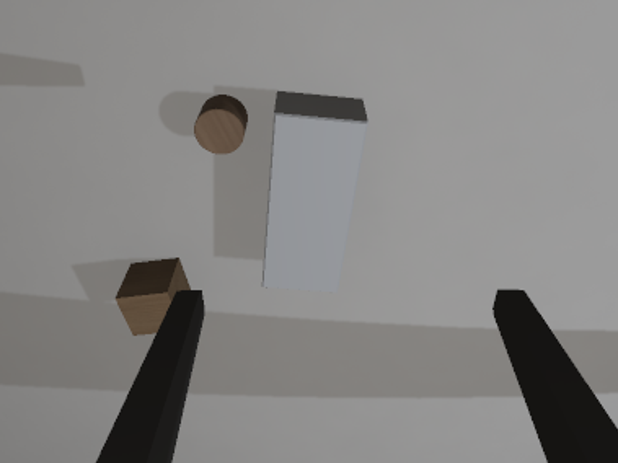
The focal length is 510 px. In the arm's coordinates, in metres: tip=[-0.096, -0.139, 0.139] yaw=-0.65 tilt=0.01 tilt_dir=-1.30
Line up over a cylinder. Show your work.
Cylinder: pixel (220, 124)
Where the gripper would land: (332, 126)
Gap right in the image ≈ -0.058 m
Gap up in the image ≈ -0.003 m
Image right, in the arm's axes = (cos(yaw), sin(yaw)) = (cos(-0.65), sin(-0.65)) = (0.796, -0.605)
Image up, in the arm's axes = (-sin(yaw), cos(yaw)) = (0.605, 0.796)
Move = gap right × image right + gap up × image up = -0.058 × (0.796, -0.605) + (-0.003) × (0.605, 0.796) = (-0.048, 0.033) m
Goal = tip + move = (-0.096, -0.139) + (-0.048, 0.033) = (-0.144, -0.106) m
Length of the move = √((-0.048)² + 0.033²) = 0.058 m
Lined up already (within 0.02 m)? 0.058 ≥ 0.02, so no
